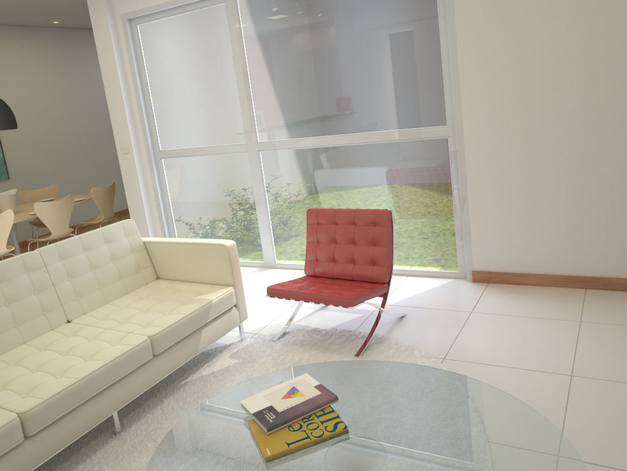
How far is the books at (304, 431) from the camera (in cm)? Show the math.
Edges: (255, 442), (337, 413)
Physical span ≈ 33.4 cm
Span in the image = sqrt((337 - 255)^2 + (442 - 413)^2) = 87 px
Focal length ≈ 540 px
Depth = focal length * physical span / span in the image = 540 * 33.4 / 87 = 207.3 cm
